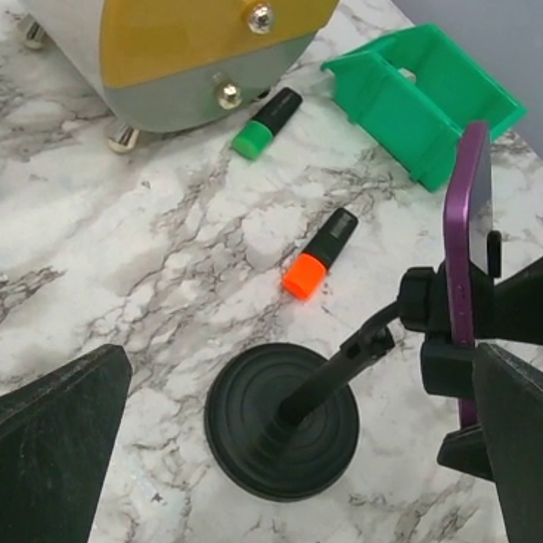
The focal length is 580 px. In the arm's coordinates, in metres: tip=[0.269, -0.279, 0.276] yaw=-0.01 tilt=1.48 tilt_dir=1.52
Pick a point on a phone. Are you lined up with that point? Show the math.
Phone: pixel (467, 207)
Spot straight below the gripper: (152, 537)
Gap right in the image ≈ 0.048 m
Gap up in the image ≈ 0.054 m
Image right, in the arm's axes = (cos(yaw), sin(yaw)) = (cos(-0.01), sin(-0.01)) = (1.000, -0.010)
Image up, in the arm's axes = (-sin(yaw), cos(yaw)) = (0.010, 1.000)
Move = gap right × image right + gap up × image up = 0.048 × (1.000, -0.010) + 0.054 × (0.010, 1.000) = (0.049, 0.054) m
Goal = tip + move = (0.269, -0.279) + (0.049, 0.054) = (0.318, -0.225) m
Length of the move = √(0.049² + 0.054²) = 0.073 m
Lined up (within 0.02 m)? 0.073 ≥ 0.02, so no
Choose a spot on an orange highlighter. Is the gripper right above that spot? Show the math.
Orange highlighter: pixel (313, 263)
Spot straight below the gripper: (152, 537)
Gap right in the image ≈ 0.092 m
Gap up in the image ≈ 0.213 m
Image right, in the arm's axes = (cos(yaw), sin(yaw)) = (cos(-0.01), sin(-0.01)) = (1.000, -0.010)
Image up, in the arm's axes = (-sin(yaw), cos(yaw)) = (0.010, 1.000)
Move = gap right × image right + gap up × image up = 0.092 × (1.000, -0.010) + 0.213 × (0.010, 1.000) = (0.094, 0.212) m
Goal = tip + move = (0.269, -0.279) + (0.094, 0.212) = (0.363, -0.067) m
Length of the move = √(0.094² + 0.212²) = 0.232 m
Lined up (within 0.02 m)? 0.232 ≥ 0.02, so no
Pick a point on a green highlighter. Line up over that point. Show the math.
Green highlighter: pixel (267, 123)
Spot straight below the gripper: (152, 537)
Gap right in the image ≈ 0.042 m
Gap up in the image ≈ 0.354 m
Image right, in the arm's axes = (cos(yaw), sin(yaw)) = (cos(-0.01), sin(-0.01)) = (1.000, -0.010)
Image up, in the arm's axes = (-sin(yaw), cos(yaw)) = (0.010, 1.000)
Move = gap right × image right + gap up × image up = 0.042 × (1.000, -0.010) + 0.354 × (0.010, 1.000) = (0.046, 0.354) m
Goal = tip + move = (0.269, -0.279) + (0.046, 0.354) = (0.315, 0.075) m
Length of the move = √(0.046² + 0.354²) = 0.357 m
Lined up already (within 0.02 m)? 0.357 ≥ 0.02, so no
